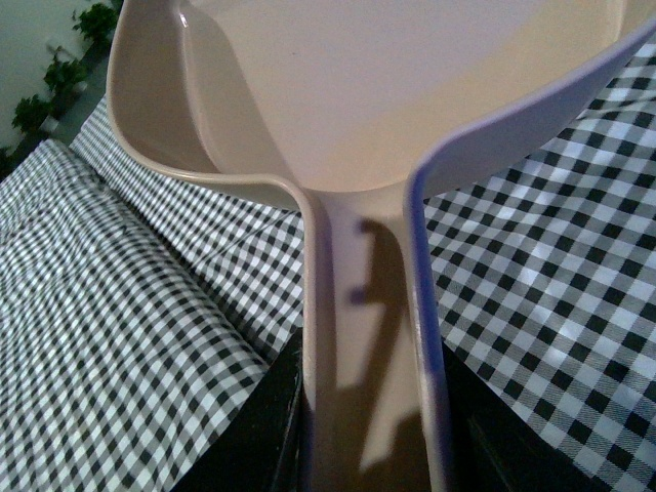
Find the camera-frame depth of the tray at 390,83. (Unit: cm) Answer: 17.7
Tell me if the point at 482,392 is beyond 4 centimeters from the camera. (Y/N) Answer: Y.
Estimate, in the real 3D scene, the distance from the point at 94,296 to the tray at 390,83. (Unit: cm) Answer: 45.7
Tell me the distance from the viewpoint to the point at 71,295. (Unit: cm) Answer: 52.4
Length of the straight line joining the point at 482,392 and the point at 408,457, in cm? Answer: 2.0
